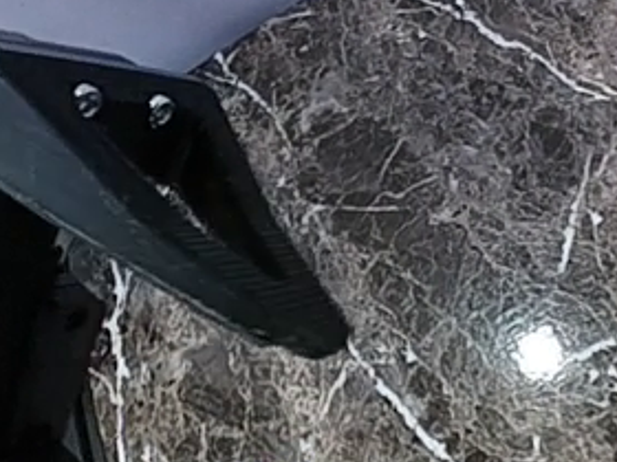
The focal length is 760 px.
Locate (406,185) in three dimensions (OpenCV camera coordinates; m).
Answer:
(0.066, -0.031, 0.508)

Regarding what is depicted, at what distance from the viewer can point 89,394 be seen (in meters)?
0.53

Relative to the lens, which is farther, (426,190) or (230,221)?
(426,190)

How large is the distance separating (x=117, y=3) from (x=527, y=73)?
365 mm

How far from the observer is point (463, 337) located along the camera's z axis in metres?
0.43

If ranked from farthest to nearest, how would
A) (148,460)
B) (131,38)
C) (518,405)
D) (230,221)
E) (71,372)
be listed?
1. (131,38)
2. (148,460)
3. (518,405)
4. (71,372)
5. (230,221)

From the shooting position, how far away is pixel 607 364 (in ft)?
1.27

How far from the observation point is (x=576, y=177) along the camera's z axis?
0.45 metres

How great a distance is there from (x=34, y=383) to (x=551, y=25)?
466 millimetres

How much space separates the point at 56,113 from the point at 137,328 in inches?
17.20

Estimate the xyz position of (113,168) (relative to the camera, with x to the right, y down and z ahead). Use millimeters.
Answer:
(-32, -10, 122)

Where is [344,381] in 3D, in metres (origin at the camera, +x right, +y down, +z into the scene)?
(0.022, 0.091, 0.450)

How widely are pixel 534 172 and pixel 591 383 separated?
14.6 cm

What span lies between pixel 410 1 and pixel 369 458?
37.5 centimetres

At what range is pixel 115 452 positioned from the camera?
1.613ft

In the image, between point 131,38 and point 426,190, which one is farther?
point 131,38

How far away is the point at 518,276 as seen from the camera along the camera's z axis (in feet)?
1.44

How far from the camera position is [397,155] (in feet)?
1.72

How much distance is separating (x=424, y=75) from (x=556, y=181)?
0.14 m

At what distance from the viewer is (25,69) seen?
0.12 m

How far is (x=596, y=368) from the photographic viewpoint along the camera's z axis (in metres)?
0.39

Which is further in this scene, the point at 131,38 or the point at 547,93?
the point at 131,38

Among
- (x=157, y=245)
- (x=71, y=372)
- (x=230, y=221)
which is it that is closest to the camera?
(x=157, y=245)
